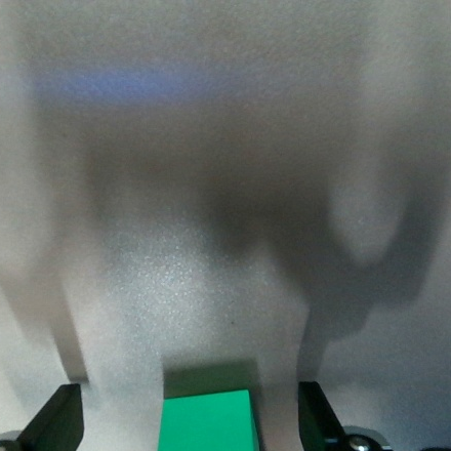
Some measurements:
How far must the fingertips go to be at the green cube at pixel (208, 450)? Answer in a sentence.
The green cube at pixel (208, 450) lies roughly 3cm from the fingertips.
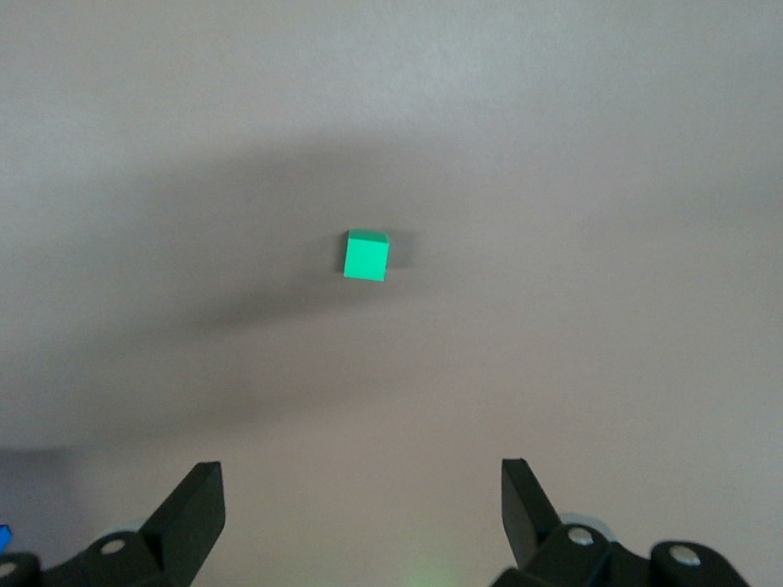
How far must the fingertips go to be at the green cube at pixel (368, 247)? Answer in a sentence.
The green cube at pixel (368, 247) lies roughly 28cm from the fingertips.
